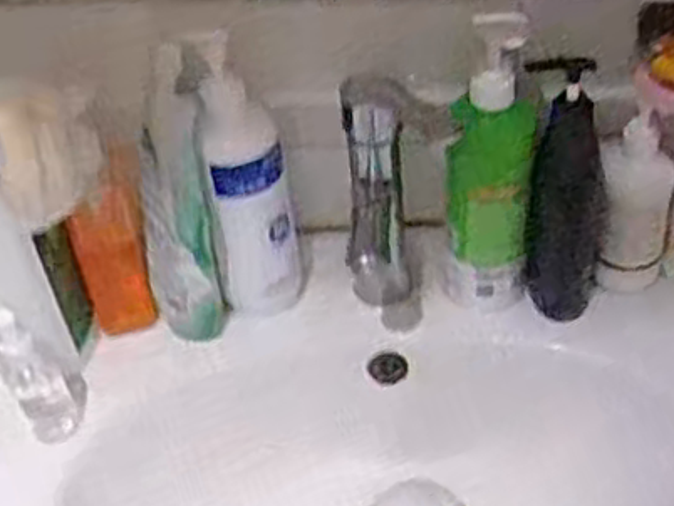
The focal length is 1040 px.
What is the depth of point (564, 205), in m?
0.75
